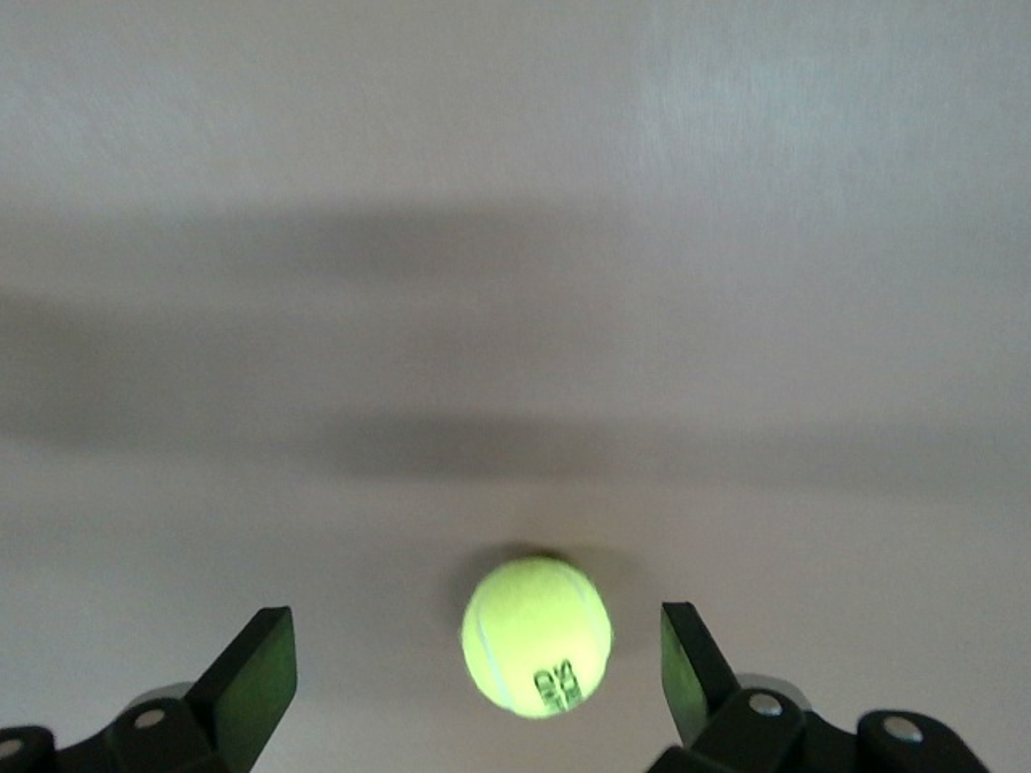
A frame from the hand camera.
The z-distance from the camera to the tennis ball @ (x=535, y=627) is 10 inches.
